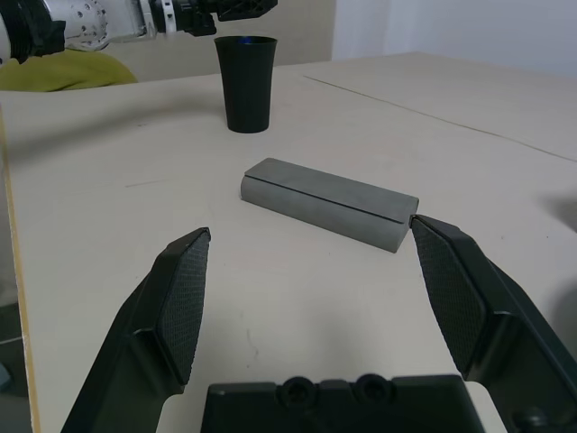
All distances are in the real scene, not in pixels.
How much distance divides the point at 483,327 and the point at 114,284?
0.239 meters

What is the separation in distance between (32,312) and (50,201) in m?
0.144

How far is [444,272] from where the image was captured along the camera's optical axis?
0.103m

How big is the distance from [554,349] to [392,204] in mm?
233

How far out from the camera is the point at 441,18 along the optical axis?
107.5 centimetres

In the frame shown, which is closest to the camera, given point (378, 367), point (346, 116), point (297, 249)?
point (378, 367)

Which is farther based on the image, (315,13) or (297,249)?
(315,13)

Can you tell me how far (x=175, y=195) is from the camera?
0.353 m

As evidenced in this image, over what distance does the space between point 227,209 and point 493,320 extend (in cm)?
27.8

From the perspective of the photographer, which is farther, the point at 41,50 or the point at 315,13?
the point at 315,13

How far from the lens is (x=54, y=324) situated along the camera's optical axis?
0.725ft

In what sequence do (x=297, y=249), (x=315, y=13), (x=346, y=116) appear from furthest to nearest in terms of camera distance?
(x=315, y=13) > (x=346, y=116) > (x=297, y=249)

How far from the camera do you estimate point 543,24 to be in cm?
87.4

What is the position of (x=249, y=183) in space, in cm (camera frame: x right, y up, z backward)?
(-3.2, 3.0, -33.4)

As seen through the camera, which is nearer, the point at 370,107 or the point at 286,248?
the point at 286,248

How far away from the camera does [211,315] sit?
235mm

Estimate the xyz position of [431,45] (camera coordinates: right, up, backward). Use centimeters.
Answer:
(46.9, 54.1, -112.2)

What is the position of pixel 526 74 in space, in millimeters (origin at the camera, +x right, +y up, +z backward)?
(644, 374, -932)

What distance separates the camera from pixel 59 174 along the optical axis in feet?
1.242

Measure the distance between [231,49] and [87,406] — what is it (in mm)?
431

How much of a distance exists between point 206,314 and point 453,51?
1.151 m

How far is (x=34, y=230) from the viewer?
296 millimetres

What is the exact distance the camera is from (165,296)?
0.089 m
